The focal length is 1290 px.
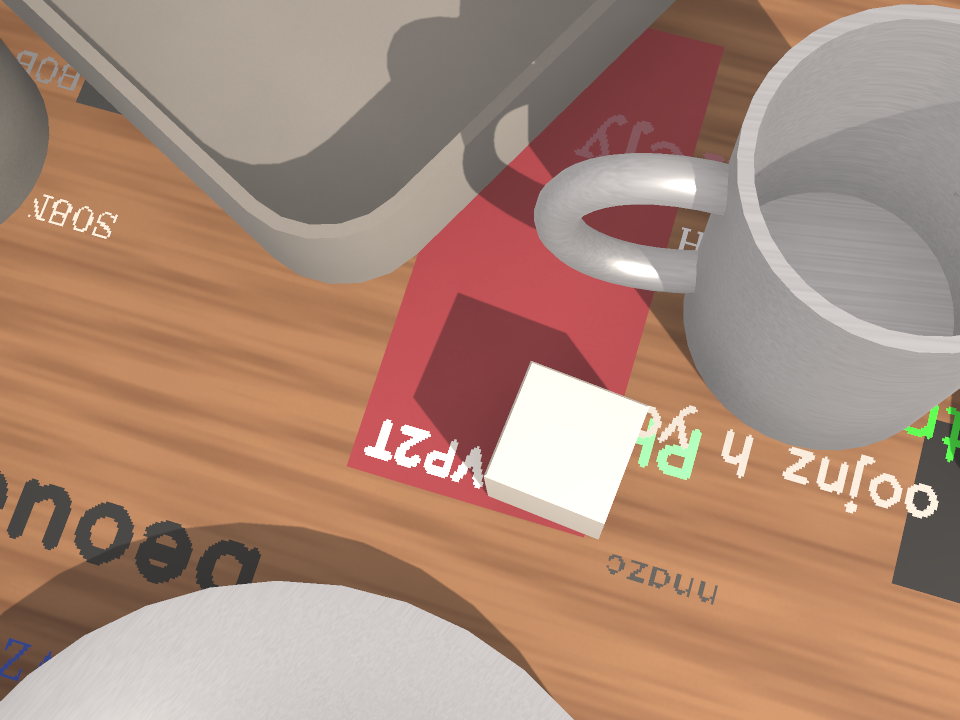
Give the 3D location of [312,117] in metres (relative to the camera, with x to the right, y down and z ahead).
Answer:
(-0.043, -0.062, 0.327)

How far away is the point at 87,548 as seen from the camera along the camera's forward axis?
30.4cm

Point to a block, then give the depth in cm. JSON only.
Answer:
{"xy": [564, 449], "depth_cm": 27.7}

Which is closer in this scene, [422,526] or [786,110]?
[786,110]

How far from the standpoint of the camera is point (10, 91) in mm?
308

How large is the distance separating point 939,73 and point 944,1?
0.303ft

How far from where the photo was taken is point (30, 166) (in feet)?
1.063

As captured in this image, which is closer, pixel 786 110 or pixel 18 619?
pixel 786 110

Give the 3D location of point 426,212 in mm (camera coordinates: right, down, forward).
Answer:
(-13, -35, 303)

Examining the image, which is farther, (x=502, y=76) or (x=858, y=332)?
(x=502, y=76)

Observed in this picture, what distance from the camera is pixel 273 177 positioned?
1.062 feet

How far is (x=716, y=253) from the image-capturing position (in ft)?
0.846

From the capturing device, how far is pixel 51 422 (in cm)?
31.3

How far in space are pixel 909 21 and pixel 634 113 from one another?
0.099 m

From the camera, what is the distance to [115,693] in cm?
28.2

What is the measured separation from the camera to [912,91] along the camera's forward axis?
10.29 inches

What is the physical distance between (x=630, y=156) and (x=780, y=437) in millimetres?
90

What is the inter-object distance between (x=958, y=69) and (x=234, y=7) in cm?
18.3
